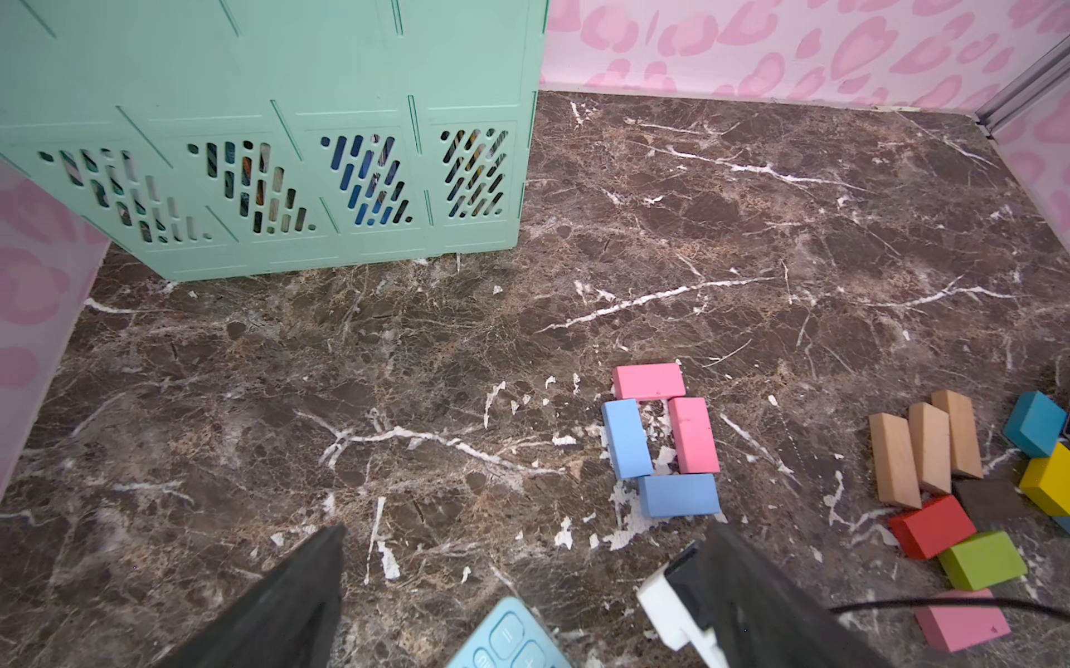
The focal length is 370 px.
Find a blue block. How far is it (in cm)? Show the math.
Location: (674, 495)
Endpoints: (641, 497), (717, 493)
Span in the image = sqrt((717 - 641)**2 + (497 - 493)**2) = 76 px
True span ~ 6.4 cm
Distance from the camera = focal length * true span / span in the image = 370 * 6.4 / 76 = 31.2 cm
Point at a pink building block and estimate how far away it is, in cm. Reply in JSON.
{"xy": [956, 629], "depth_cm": 28.6}
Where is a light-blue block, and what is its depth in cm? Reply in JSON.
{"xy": [626, 437], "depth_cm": 31.6}
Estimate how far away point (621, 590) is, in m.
0.287
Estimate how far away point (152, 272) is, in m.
0.349
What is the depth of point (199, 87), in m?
0.210
